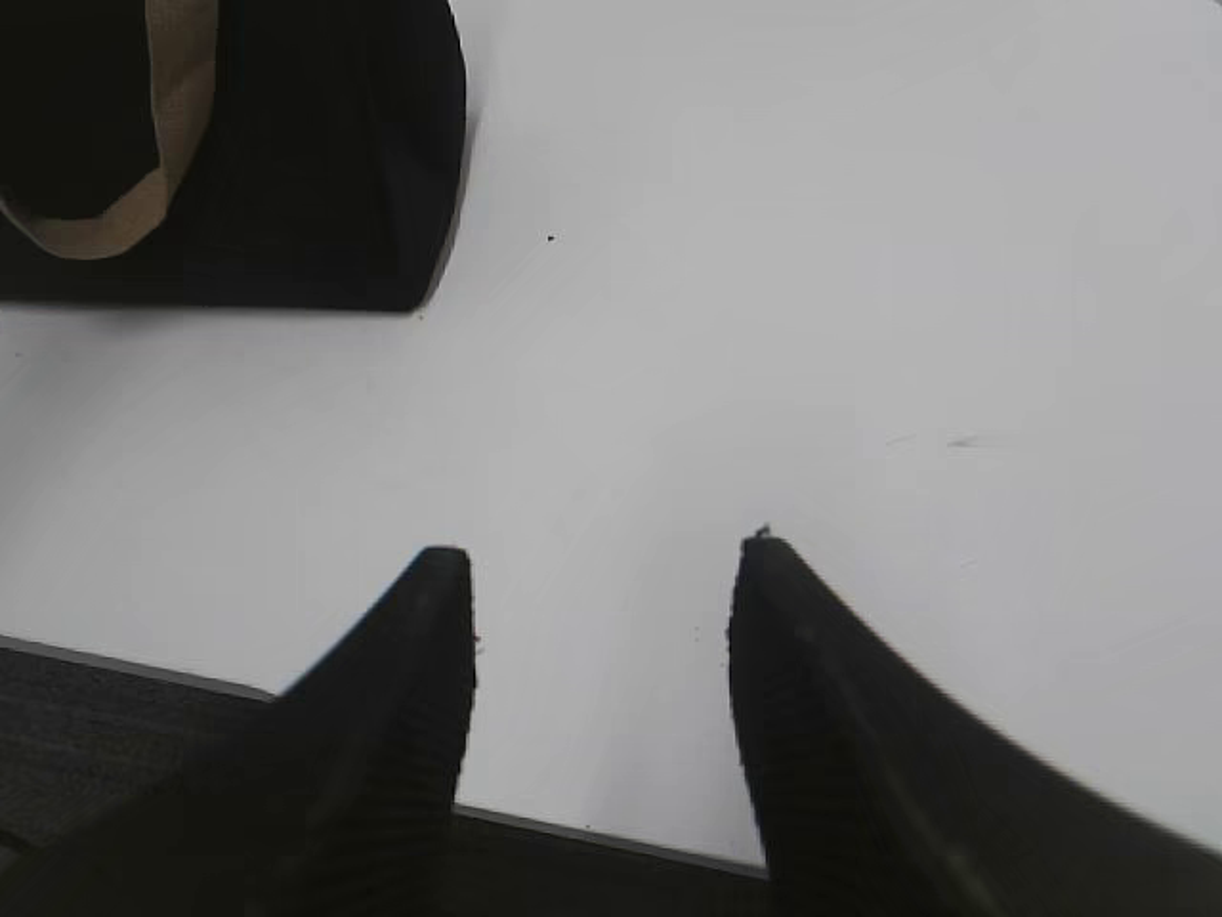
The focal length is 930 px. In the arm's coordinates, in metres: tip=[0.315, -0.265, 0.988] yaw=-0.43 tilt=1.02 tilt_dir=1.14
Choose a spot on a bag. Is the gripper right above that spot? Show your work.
Bag: pixel (289, 155)
Spot straight below the gripper: (598, 890)
Error right in the picture ≈ -0.124 m
Error up in the picture ≈ 0.264 m
Picture right, in the arm's axes = (cos(yaw), sin(yaw)) = (cos(-0.43), sin(-0.43)) = (0.909, -0.417)
Picture up, in the arm's axes = (-sin(yaw), cos(yaw)) = (0.417, 0.909)
Move = error right · picture right + error up · picture up = -0.124 · (0.909, -0.417) + 0.264 · (0.417, 0.909) = (-0.003, 0.292) m
Target = tip + move = (0.315, -0.265) + (-0.003, 0.292) = (0.312, 0.027) m
Distance to move = √((-0.003)² + 0.292²) = 0.292 m
Lined up (within 0.02 m)? 0.292 ≥ 0.02, so no
